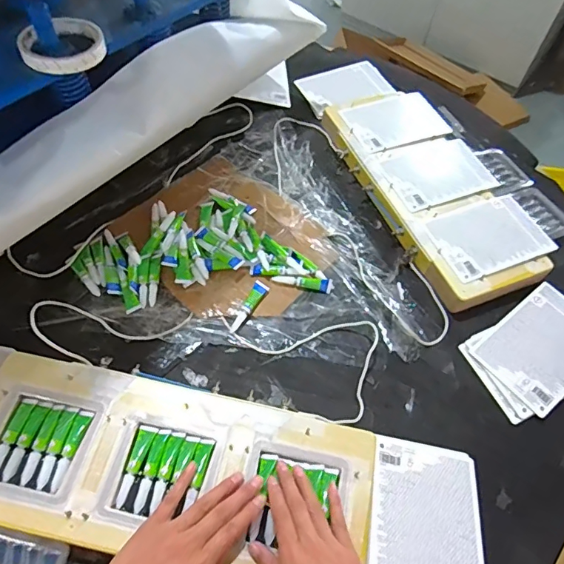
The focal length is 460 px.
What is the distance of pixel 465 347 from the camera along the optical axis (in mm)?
620

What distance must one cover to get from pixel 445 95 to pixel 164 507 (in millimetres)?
866

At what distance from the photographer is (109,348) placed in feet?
1.907

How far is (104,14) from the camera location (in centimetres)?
57.7

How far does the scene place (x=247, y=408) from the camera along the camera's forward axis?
51.9 cm

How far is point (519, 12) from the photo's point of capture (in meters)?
2.059

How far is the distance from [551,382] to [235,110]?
658 millimetres

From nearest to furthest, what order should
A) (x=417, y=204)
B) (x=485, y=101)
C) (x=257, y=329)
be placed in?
(x=257, y=329) → (x=417, y=204) → (x=485, y=101)

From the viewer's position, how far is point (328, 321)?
0.625m

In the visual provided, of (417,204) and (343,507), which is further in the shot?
(417,204)

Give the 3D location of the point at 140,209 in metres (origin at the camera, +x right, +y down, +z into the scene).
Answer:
(-0.213, -0.108, 0.696)

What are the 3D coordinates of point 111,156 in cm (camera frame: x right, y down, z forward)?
(-20.4, -15.0, 55.4)

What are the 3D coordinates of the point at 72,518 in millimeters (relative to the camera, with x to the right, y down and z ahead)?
(-201, 227, 444)

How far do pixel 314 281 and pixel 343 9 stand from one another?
94.72 inches

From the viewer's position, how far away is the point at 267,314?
0.621 meters

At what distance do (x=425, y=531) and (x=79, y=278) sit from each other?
0.516 metres

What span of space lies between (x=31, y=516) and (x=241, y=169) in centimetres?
55.1

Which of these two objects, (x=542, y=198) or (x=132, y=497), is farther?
(x=542, y=198)

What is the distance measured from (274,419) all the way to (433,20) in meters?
2.380

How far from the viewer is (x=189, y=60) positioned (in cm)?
59.6

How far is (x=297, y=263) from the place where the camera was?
649 millimetres

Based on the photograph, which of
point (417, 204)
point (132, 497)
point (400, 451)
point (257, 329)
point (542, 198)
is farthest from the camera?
point (542, 198)

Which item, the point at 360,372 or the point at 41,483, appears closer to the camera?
the point at 41,483
